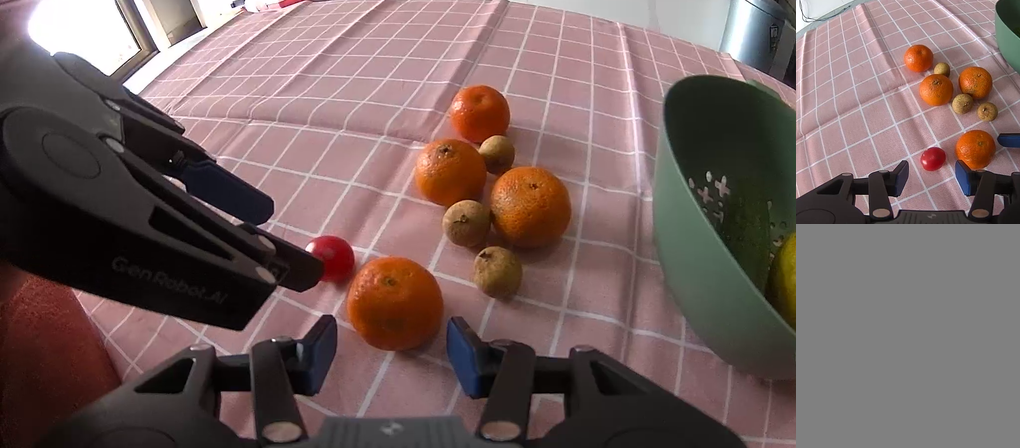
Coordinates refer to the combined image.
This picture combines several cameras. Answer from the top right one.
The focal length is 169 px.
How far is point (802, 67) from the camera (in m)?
0.272
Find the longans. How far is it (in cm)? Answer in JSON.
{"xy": [942, 69], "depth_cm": 22.5}
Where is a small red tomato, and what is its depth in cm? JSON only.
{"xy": [933, 158], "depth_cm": 18.3}
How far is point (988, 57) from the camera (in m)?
0.257
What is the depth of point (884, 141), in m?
0.213
